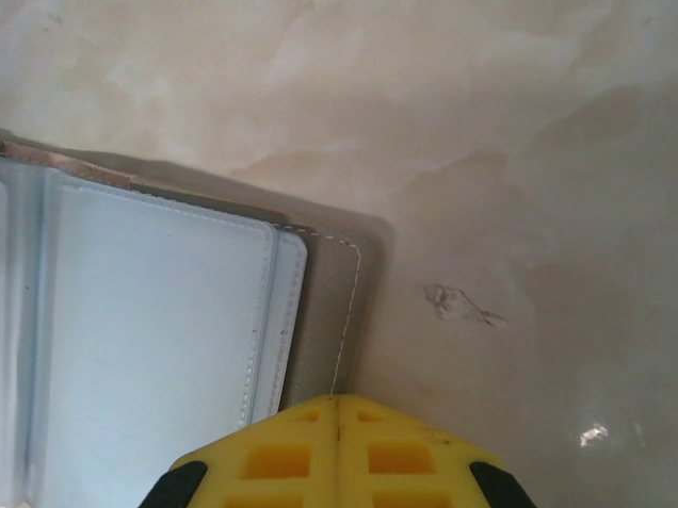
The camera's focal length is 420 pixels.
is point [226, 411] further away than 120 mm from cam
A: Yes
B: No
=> B: No
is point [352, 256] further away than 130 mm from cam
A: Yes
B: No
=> B: No
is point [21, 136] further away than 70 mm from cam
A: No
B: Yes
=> B: Yes
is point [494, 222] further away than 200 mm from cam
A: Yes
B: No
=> B: No
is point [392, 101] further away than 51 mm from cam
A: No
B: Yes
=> B: Yes
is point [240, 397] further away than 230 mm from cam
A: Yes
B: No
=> B: No
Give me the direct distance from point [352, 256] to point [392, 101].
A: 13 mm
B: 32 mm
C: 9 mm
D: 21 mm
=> B: 32 mm
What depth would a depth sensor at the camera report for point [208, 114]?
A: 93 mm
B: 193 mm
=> A: 93 mm
